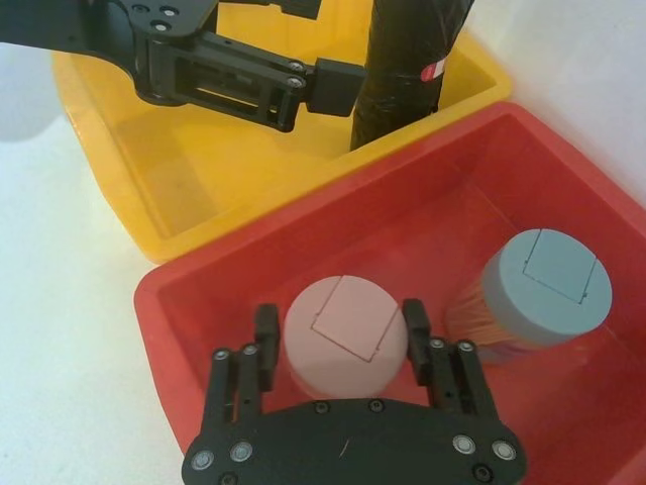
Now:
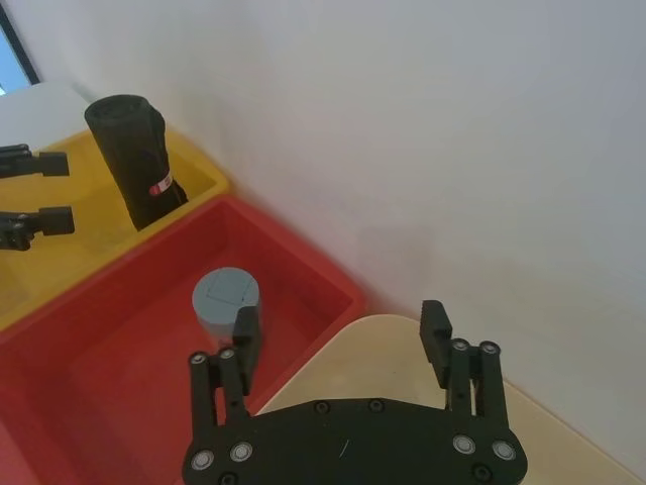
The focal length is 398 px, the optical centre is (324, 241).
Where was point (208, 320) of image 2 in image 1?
[528, 316]
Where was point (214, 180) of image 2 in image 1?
[493, 79]
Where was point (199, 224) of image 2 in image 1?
[464, 142]
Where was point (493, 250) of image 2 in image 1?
out of view
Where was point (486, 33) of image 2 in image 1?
out of view
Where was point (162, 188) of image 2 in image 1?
[436, 72]
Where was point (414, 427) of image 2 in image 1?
on the gripper
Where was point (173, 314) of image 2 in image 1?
[389, 263]
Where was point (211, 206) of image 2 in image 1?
[489, 118]
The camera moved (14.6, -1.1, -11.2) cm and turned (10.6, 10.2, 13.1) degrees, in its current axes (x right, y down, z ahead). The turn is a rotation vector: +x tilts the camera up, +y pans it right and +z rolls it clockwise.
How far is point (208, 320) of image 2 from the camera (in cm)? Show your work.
Same point in image 1: (528, 316)
Lens distortion: small
Corrected for the turn = (528, 316) rotated by (-10.6, -10.2, -13.1) degrees = (471, 347)
Parallax in x = 471 - 208 = 263 px
Pixels from centre = 471 - 324 = 147 px
Depth = (focal length * move right - pixels from centre * move ahead) / parallax = (398 * 14.6 - 147 * (-11.2)) / 263 = (5810.8 - (-1646.4)) / 263 = 7457.2 / 263 = 28.4 cm
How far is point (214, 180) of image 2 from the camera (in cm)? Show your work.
Same point in image 1: (493, 79)
Lens distortion: small
Corrected for the turn = (493, 79) rotated by (-10.6, -10.2, -13.1) degrees = (379, 142)
Parallax in x = 379 - 214 = 165 px
Pixels from centre = 379 - 324 = 55 px
Depth = (focal length * move right - pixels from centre * move ahead) / parallax = (398 * 14.6 - 55 * (-11.2)) / 165 = (5810.8 - (-616)) / 165 = 6426.8 / 165 = 39.0 cm
